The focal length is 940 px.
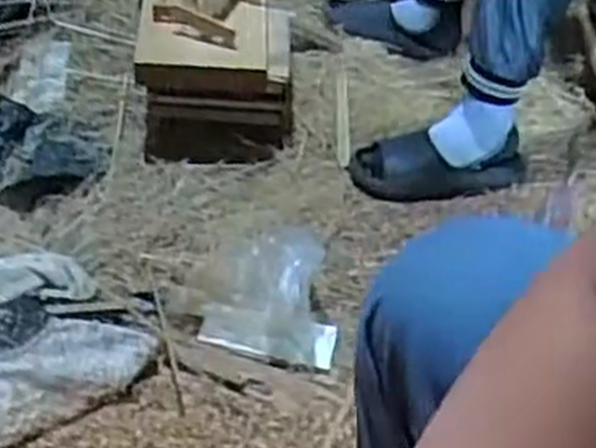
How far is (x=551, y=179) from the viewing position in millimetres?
1391

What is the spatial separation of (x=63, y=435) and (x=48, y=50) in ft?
2.658

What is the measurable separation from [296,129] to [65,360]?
60.7 cm

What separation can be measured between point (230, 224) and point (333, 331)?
0.876 ft

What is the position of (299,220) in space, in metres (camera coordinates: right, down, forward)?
(0.002, -0.005, 1.349)

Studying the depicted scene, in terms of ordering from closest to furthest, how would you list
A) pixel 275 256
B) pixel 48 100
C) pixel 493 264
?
pixel 493 264
pixel 275 256
pixel 48 100

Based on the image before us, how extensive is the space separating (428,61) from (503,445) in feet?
4.455

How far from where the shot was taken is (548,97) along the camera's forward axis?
1.528m

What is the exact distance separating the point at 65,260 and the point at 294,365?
30.3 cm

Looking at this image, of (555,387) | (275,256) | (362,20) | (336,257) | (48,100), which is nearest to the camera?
(555,387)

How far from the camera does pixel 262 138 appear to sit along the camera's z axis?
56.01 inches

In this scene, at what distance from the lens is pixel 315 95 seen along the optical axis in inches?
60.27

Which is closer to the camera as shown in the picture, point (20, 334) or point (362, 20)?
point (20, 334)

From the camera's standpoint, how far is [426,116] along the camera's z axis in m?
1.488

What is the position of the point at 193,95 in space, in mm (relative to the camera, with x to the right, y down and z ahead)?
(-151, -186, 1346)

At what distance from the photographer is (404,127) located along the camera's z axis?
147.5 cm

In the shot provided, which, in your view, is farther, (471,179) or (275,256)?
(471,179)

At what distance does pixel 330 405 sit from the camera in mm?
1042

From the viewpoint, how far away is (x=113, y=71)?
155.3cm

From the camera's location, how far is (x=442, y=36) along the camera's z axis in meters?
1.685

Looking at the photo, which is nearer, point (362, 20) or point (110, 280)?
point (110, 280)

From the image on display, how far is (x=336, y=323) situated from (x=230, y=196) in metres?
0.291

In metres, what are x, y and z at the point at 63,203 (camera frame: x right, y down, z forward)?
(-0.328, -0.029, 1.300)
